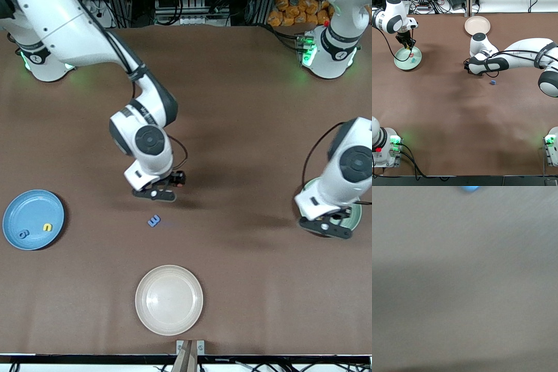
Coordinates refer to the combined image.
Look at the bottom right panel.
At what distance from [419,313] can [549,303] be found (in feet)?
0.246

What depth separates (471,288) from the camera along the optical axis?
0.541 ft

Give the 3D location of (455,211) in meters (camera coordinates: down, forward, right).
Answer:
(-0.036, 0.159, -0.005)

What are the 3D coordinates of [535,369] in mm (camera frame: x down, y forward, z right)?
(54, 173, 42)

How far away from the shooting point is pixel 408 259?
162 millimetres

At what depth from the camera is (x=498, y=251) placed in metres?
0.163

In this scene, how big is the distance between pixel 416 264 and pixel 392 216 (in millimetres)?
29

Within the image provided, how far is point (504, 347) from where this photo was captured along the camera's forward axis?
170 millimetres

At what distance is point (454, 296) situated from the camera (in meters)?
0.165

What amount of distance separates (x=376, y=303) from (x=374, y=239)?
0.118 feet

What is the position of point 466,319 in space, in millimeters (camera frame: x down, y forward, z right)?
(24, 168, 1)

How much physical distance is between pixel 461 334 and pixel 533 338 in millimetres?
42

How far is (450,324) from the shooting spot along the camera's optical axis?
168mm

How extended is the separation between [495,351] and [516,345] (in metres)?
0.012

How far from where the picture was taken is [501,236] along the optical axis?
6.36 inches

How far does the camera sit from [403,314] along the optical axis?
16.6 cm

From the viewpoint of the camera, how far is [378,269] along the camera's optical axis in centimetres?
16.2
